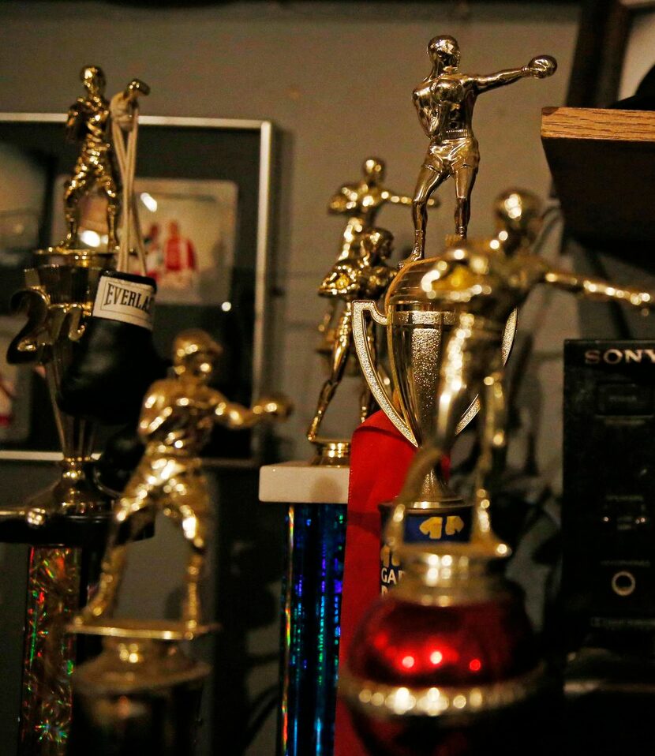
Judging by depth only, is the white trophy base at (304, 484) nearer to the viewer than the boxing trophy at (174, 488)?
no
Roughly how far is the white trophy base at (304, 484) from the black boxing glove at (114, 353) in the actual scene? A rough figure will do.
14cm
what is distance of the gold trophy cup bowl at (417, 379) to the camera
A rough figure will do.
65cm
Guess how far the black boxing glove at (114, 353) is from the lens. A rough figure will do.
68cm
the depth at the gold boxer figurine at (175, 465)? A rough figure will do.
58cm
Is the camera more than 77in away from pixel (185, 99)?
no
